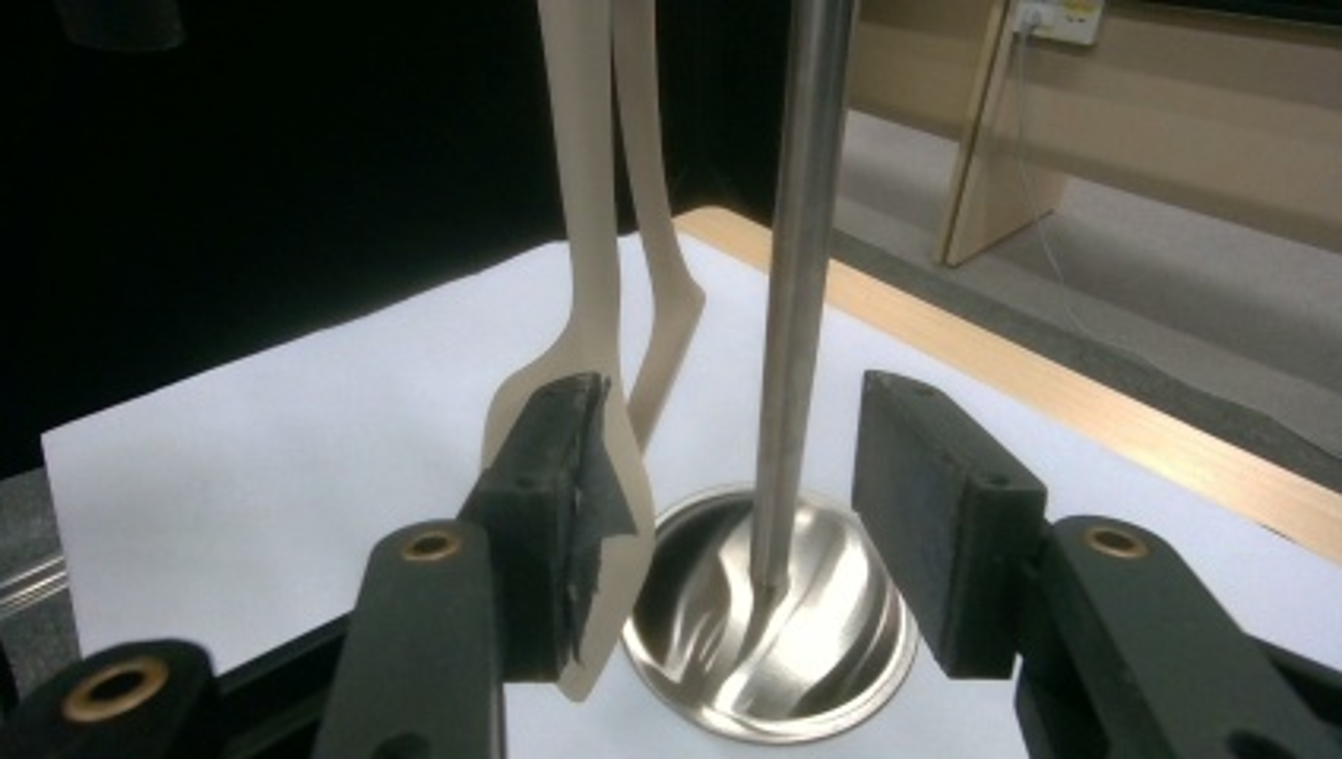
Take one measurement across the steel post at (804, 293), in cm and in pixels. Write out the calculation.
True size ≈ 1.8 cm
Edge pixels: (770, 290), (823, 295)
Size in the image = √((823 − 770)² + (295 − 290)²) = 53 px
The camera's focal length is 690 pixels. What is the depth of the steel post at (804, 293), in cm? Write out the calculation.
Depth = focal length × true size / size in the image = 690 × 1.8 / 53 = 23.4 cm
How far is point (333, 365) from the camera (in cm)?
49.6
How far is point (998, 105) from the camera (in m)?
1.602
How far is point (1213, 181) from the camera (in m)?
1.346
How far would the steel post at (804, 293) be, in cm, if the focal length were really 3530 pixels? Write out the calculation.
Depth = focal length × true size / size in the image = 3530 × 1.8 / 53 = 119.9 cm
